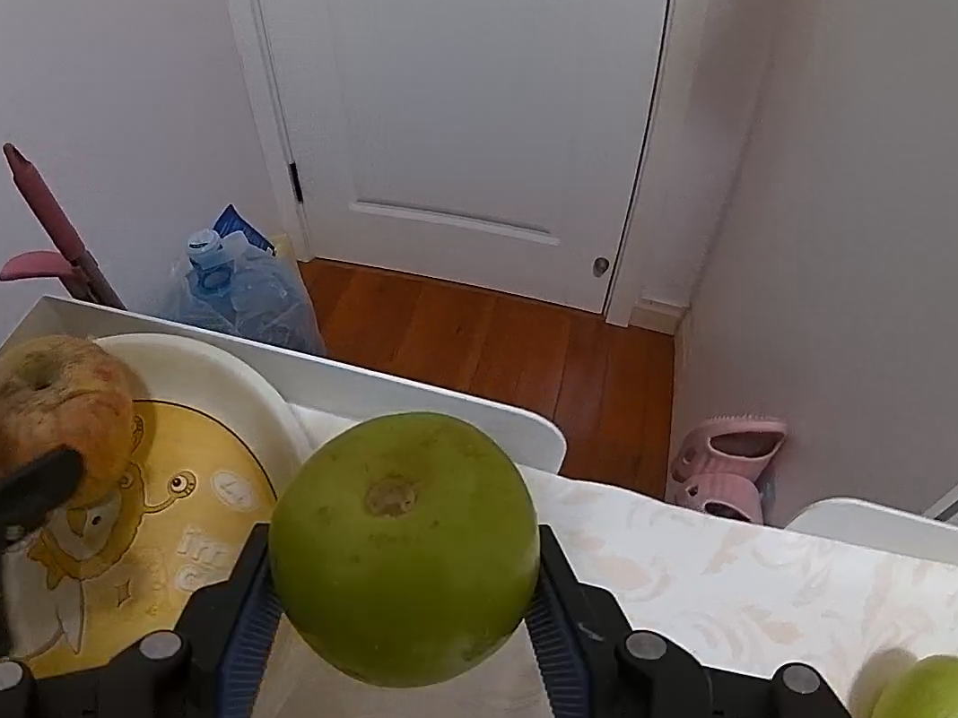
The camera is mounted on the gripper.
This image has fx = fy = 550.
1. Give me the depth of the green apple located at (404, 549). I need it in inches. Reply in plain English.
The green apple located at (404, 549) is at a depth of 3.1 inches.
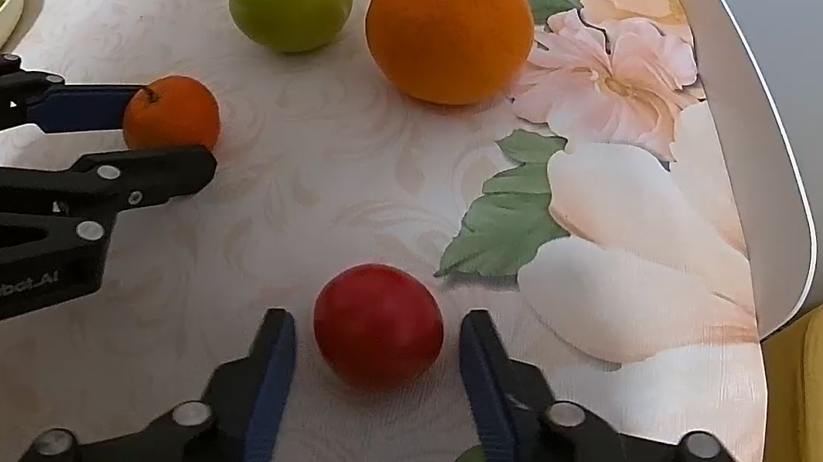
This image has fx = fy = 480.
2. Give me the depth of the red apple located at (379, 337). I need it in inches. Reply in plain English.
The red apple located at (379, 337) is at a depth of 4.1 inches.
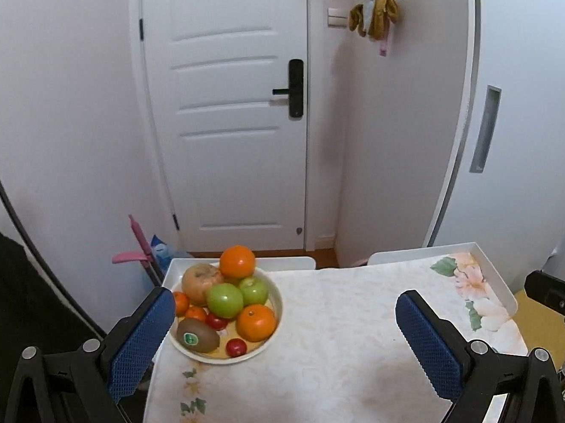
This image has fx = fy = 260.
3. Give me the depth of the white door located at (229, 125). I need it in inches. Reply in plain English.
The white door located at (229, 125) is at a depth of 45.4 inches.
